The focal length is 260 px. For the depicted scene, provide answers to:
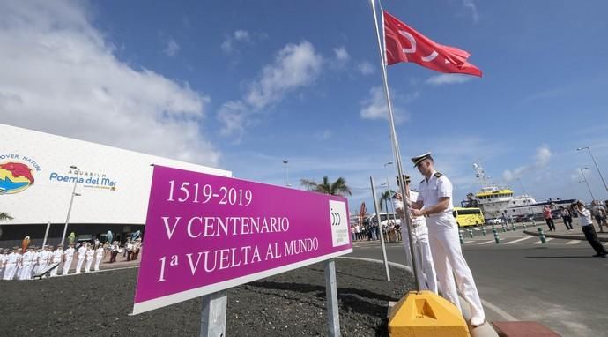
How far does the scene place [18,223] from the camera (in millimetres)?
23531

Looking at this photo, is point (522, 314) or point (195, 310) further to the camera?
point (195, 310)

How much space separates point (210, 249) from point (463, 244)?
51.3 ft

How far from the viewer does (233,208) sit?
1.80 m

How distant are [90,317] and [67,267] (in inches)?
509

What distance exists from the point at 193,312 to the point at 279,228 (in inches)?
122

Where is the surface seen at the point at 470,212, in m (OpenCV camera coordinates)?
(23.73, 6.23, 37.53)

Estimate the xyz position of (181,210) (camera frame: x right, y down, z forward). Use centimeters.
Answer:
(-68, 23, 146)

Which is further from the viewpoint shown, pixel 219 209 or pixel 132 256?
pixel 132 256

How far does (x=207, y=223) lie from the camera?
1.61 m

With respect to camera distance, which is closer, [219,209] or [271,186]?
[219,209]

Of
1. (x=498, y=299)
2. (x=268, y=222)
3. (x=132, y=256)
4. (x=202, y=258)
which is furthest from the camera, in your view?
(x=132, y=256)

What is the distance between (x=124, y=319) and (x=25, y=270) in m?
13.5

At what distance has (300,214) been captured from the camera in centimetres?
262

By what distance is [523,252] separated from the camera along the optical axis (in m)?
9.16

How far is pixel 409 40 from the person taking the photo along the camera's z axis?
4.89 metres

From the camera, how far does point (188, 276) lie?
1.43 meters

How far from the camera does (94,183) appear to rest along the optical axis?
28.9 meters

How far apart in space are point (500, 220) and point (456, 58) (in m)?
56.5

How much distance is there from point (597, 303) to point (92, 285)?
10944 millimetres

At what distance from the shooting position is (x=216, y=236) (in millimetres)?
1634

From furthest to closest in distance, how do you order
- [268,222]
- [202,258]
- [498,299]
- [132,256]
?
[132,256], [498,299], [268,222], [202,258]

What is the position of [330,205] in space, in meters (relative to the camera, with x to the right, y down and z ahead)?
(0.34, 0.47, 3.35)
